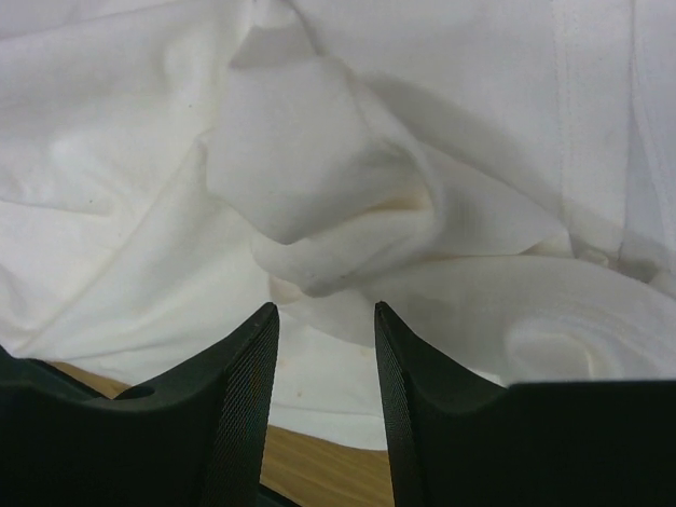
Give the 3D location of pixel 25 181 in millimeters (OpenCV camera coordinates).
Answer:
(-141, -32, 190)

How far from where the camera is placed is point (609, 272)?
136mm

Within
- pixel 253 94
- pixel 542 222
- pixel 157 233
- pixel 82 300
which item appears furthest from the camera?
pixel 82 300

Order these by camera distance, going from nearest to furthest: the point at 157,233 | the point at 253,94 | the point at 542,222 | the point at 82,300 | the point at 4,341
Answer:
the point at 253,94
the point at 542,222
the point at 157,233
the point at 82,300
the point at 4,341

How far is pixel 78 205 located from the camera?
19.7cm

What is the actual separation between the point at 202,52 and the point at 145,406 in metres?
0.144

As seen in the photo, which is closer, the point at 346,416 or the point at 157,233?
the point at 157,233

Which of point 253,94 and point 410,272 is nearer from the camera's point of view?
point 253,94

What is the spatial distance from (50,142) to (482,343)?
0.632 ft

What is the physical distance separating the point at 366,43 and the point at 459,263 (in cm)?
8.8

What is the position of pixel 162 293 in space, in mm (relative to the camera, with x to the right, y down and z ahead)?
(-86, 20, 207)

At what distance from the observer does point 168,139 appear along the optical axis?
7.00 inches

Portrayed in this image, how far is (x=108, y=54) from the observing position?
0.524 feet

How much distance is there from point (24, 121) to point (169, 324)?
0.109m

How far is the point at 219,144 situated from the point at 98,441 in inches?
3.92

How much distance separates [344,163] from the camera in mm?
104

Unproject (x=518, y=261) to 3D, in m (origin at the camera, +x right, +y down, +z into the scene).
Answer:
(0.061, 0.003, 0.142)

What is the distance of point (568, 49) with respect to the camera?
137 mm

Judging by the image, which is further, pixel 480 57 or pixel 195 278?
pixel 195 278

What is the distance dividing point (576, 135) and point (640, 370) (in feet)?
0.265

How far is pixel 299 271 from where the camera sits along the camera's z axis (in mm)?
148

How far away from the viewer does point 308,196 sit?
11.3 centimetres

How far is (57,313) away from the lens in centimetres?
23.2
